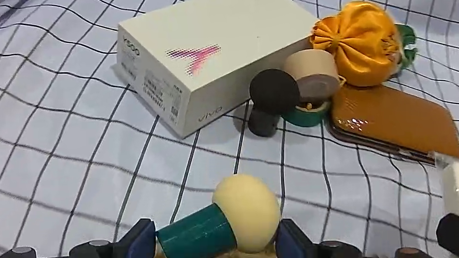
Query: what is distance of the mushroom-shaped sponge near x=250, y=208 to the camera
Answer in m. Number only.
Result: 0.145
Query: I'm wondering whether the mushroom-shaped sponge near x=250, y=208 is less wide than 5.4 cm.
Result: Yes.
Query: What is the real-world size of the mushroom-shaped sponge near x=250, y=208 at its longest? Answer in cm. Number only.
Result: 3.4
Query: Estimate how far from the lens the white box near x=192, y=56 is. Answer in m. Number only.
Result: 0.250
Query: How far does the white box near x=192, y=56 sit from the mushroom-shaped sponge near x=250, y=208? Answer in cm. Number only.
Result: 14.1
